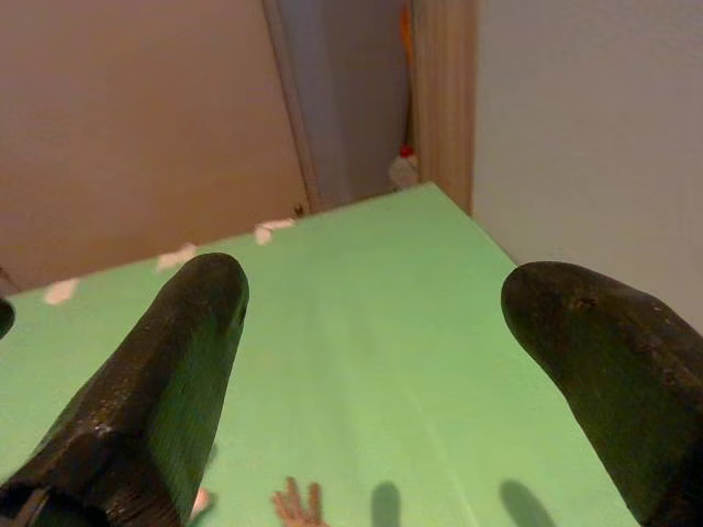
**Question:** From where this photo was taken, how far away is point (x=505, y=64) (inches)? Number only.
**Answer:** 16.2

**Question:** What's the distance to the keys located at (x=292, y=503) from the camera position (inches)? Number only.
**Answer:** 11.9

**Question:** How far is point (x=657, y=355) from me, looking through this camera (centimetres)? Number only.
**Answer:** 6.4

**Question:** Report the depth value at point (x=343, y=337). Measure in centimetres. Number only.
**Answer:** 42.3

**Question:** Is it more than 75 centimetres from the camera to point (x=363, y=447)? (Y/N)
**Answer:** N.

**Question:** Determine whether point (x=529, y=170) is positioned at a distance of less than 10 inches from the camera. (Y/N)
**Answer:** N.

